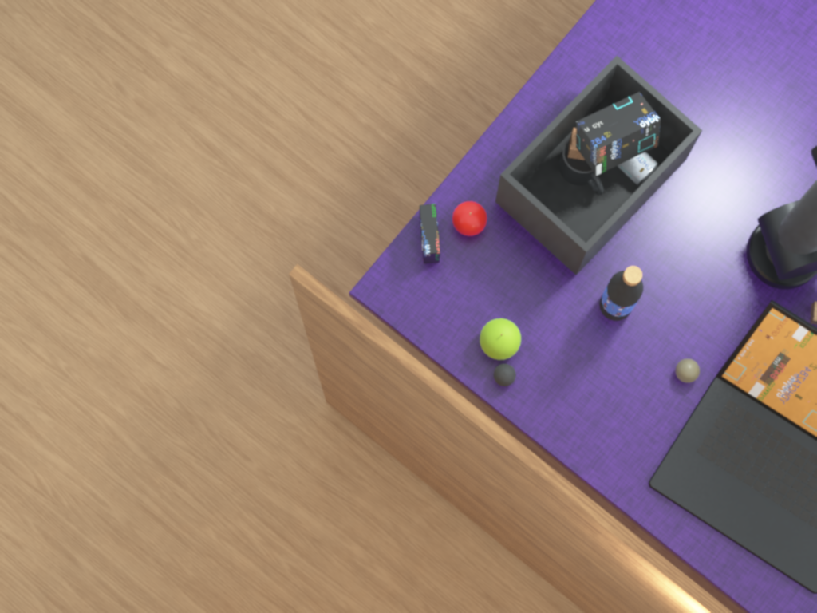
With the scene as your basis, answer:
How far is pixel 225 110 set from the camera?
12.649 ft

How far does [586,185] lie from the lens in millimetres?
3015

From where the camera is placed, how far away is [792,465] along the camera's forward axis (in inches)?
114.00

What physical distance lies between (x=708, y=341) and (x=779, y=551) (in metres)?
0.390

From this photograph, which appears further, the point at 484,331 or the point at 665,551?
the point at 665,551

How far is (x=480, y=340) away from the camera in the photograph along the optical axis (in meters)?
2.914

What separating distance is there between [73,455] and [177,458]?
9.18 inches

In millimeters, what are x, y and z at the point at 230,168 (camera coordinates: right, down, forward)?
(-411, -321, 3825)

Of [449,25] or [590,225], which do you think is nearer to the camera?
[590,225]

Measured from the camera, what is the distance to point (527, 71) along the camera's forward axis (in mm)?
3878

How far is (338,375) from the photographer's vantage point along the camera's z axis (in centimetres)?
313.4

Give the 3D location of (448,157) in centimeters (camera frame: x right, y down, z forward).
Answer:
(9.4, -34.5, 383.2)

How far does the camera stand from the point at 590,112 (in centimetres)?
304.1

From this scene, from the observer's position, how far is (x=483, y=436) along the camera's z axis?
2508 mm

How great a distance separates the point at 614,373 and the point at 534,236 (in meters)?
0.287

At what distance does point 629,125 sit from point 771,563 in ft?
2.608

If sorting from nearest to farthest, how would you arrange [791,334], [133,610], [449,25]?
[791,334]
[133,610]
[449,25]
